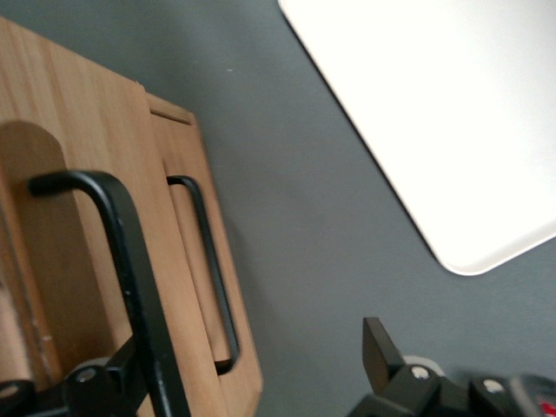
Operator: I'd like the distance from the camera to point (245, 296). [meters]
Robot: I'd estimate 0.414 m.
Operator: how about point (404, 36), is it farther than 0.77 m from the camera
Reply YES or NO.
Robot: NO
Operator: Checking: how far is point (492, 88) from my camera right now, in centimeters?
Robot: Estimated at 33.6 cm.
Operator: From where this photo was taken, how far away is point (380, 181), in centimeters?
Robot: It's roughly 36.9 cm from the lens.
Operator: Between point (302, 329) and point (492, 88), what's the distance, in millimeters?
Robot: It's about 336 mm.
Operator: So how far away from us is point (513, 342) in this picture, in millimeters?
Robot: Its depth is about 368 mm.
